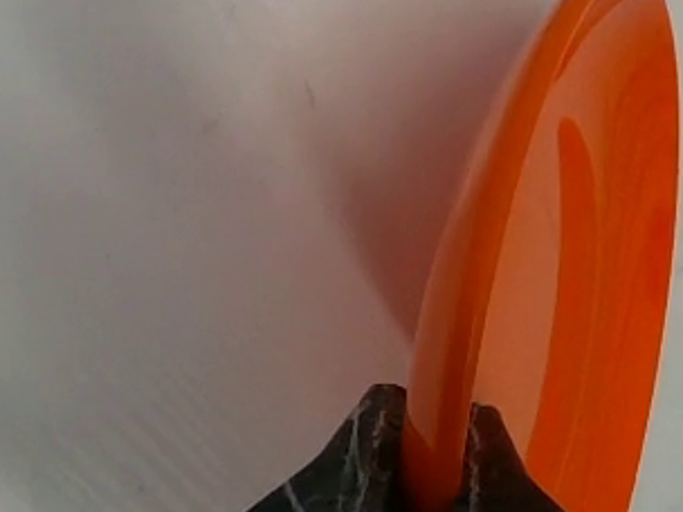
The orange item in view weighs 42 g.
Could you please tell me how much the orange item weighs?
The orange item weighs 42 g.
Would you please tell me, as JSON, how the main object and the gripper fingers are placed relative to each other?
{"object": "orange dish", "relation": "between", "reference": "two dark gripper fingers"}
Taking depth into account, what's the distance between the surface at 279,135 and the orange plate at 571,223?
6.8 cm
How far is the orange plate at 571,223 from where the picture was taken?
19.8 cm
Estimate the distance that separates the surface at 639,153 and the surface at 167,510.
13.5 cm
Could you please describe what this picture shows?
A shiny orange dish, seen at a steep angle, is held at its rim between two dark gripper fingers above a plain whitish surface.
